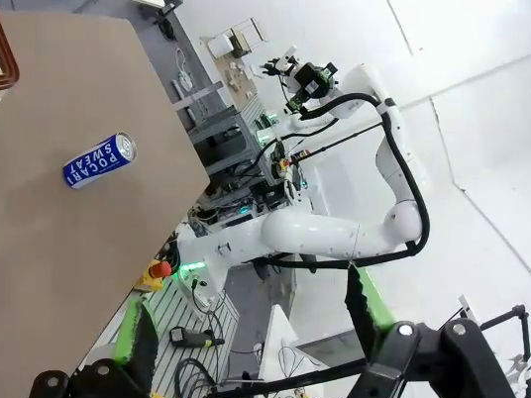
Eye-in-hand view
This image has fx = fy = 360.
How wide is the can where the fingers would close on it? Approx. 48 millimetres.
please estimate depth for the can Approx. 545 millimetres.
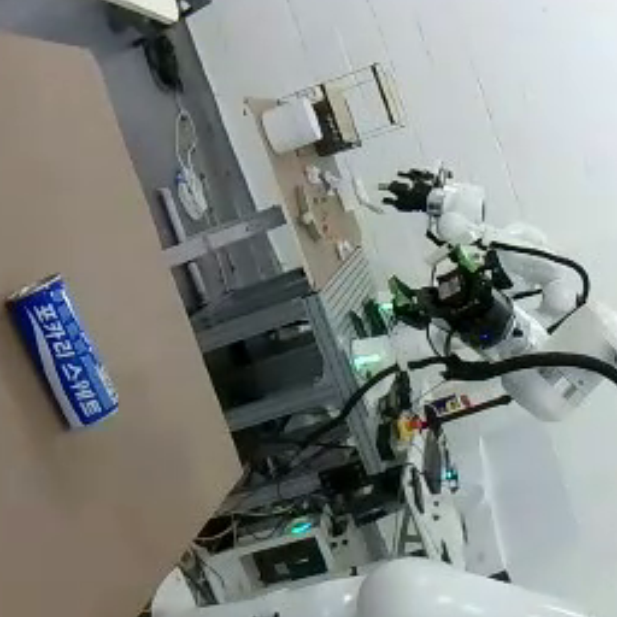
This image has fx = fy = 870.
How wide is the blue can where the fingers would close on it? Approx. 51 millimetres.
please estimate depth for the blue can Approx. 712 millimetres.
